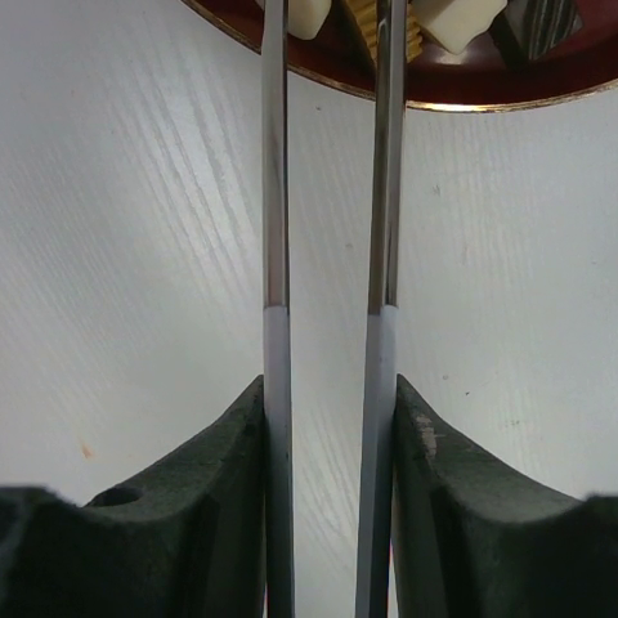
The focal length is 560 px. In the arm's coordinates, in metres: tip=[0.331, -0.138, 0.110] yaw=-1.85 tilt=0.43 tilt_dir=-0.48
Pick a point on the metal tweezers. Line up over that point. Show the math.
Metal tweezers: at (372, 547)
Going straight down, the gripper lands at: (310, 251)
Gap right in the image ≈ 0.003 m
Gap up in the image ≈ -0.007 m
Image right, in the arm's axes = (cos(yaw), sin(yaw)) = (cos(-1.85), sin(-1.85)) = (-0.276, -0.961)
Image up, in the arm's axes = (-sin(yaw), cos(yaw)) = (0.961, -0.276)
Move = gap right × image right + gap up × image up = 0.003 × (-0.276, -0.961) + (-0.007) × (0.961, -0.276) = (-0.008, -0.001) m
Goal = tip + move = (0.331, -0.138) + (-0.008, -0.001) = (0.323, -0.139) m
Length of the move = √((-0.008)² + (-0.001)²) = 0.008 m
Lined up to begin with (within 0.02 m)? 0.008 < 0.02, so yes
